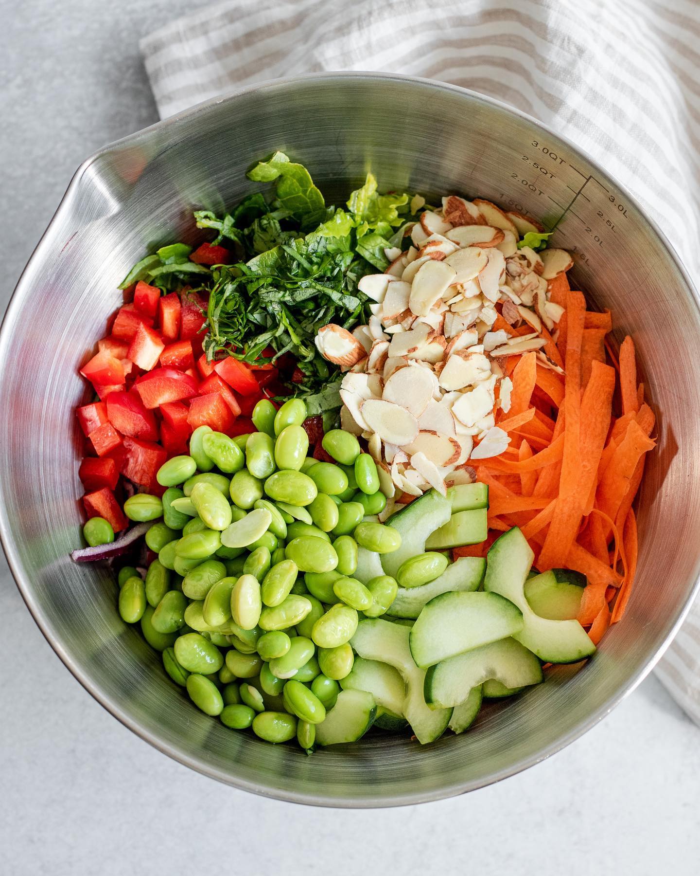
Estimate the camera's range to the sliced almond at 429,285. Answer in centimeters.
33 cm

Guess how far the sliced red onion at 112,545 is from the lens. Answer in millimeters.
330 mm

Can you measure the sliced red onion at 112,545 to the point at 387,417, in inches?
4 in

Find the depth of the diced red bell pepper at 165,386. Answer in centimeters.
33 cm

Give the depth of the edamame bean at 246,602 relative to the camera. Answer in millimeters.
296 mm

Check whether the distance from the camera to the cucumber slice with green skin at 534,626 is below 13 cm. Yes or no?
no

